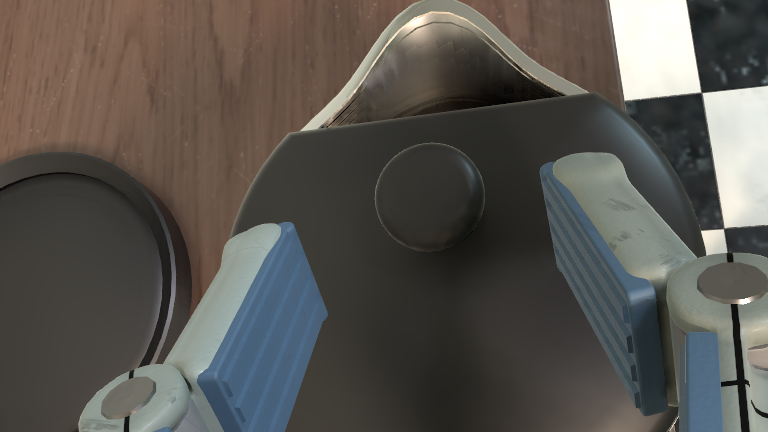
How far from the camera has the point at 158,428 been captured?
0.306ft

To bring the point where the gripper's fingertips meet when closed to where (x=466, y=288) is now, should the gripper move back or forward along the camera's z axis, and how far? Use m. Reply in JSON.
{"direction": "forward", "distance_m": 0.035}

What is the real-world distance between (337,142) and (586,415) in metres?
0.089

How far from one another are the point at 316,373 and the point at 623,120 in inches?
3.73

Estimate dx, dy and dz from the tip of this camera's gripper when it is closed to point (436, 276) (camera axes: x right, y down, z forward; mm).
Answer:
(4, 4, 37)

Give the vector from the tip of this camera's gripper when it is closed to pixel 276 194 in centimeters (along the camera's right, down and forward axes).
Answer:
(-3.5, -1.6, 5.7)

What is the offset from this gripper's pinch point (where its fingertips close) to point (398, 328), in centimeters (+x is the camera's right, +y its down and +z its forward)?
(-0.4, 1.6, 3.6)

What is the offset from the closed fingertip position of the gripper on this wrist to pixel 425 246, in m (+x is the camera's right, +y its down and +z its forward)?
(0.001, -0.004, 0.024)

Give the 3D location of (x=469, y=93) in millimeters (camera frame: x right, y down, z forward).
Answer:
(26, -38, 218)

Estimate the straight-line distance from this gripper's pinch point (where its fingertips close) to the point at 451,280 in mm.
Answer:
38

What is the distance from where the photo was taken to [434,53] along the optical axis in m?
0.209

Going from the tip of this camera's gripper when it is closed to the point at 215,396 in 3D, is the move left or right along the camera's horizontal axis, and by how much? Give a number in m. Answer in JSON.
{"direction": "left", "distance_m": 0.032}

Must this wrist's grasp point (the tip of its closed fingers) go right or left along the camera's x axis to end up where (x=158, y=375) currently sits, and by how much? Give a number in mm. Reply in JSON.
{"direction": "left", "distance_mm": 40}

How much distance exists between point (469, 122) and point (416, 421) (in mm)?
73

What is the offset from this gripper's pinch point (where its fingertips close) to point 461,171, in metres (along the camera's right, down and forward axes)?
(0.009, -0.020, 0.024)

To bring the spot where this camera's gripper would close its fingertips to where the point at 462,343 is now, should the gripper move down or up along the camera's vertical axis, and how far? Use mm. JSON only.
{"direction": "down", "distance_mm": 18}

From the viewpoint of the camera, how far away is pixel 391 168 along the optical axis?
155 mm

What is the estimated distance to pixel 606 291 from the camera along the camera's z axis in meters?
0.098

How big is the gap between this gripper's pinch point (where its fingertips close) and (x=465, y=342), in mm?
38

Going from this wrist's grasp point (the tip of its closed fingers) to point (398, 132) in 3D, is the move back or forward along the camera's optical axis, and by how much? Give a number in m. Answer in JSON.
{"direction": "forward", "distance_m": 0.055}
